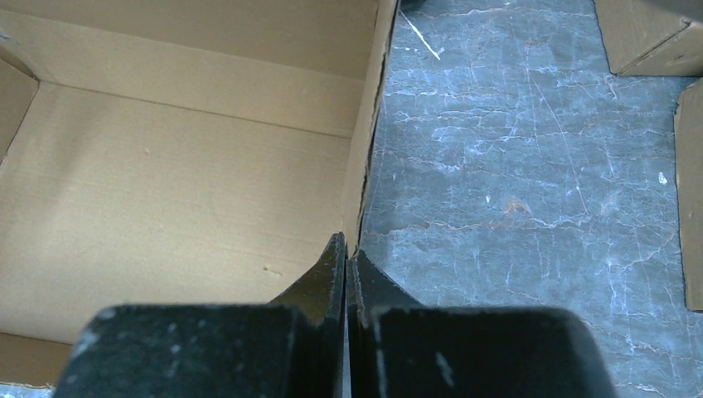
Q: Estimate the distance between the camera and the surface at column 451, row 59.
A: 0.296 m
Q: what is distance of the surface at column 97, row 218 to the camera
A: 0.252 m
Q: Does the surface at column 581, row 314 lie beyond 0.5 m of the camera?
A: no
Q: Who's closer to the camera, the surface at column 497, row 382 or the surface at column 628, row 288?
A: the surface at column 497, row 382
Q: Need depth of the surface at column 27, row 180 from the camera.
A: 0.255 m
